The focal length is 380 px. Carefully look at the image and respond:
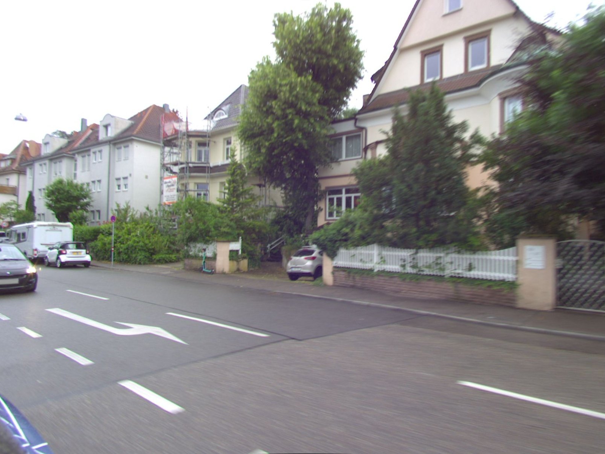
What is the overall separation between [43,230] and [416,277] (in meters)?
24.2

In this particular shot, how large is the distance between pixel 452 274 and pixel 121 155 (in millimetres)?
33120

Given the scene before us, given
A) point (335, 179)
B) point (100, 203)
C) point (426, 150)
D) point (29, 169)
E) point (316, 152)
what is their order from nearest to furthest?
1. point (426, 150)
2. point (316, 152)
3. point (335, 179)
4. point (100, 203)
5. point (29, 169)

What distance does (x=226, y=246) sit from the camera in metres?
18.8

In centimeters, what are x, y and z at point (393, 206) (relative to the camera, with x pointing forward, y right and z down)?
(1237, 299, -66)

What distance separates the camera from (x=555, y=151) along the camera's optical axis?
8.80 metres

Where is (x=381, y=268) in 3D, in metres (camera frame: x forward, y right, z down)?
(12.48, 2.64, 1.35)

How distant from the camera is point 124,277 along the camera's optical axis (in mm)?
17848

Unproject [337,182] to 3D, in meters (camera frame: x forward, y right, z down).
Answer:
(22.69, 2.16, -2.59)

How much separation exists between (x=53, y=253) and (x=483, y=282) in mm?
23095

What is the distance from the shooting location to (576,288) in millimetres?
9889

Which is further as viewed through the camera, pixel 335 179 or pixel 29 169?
pixel 29 169

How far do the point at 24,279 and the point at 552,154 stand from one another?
14.8 metres

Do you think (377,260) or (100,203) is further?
(100,203)

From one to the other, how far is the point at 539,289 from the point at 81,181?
42.1m

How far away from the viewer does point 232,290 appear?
14.1 metres

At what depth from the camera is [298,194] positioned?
2306cm

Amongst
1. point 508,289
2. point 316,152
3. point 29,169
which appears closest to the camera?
point 508,289

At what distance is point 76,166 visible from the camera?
42.3 m

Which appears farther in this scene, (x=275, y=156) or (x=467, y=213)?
(x=275, y=156)

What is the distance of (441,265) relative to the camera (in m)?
10.9

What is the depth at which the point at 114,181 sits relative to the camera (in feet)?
117

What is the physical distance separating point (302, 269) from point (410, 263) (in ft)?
18.3
